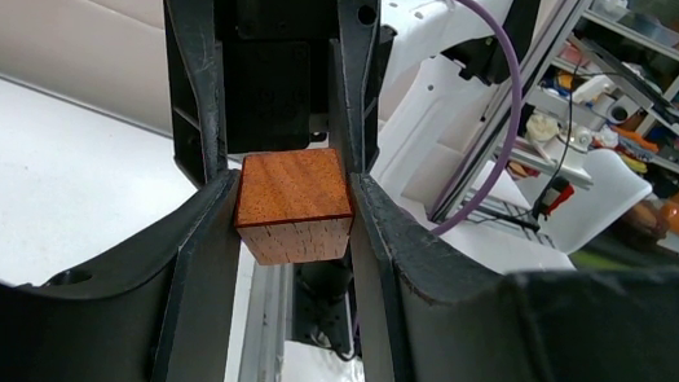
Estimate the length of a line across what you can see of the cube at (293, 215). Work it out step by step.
Real size ≈ 3.2 cm
Edges: (288, 152), (297, 263)
Apparent size = √((297 - 288)² + (263 - 152)²) = 111 px
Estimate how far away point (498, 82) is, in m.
0.534
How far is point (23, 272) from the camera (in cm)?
7.6
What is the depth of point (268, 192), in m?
0.131
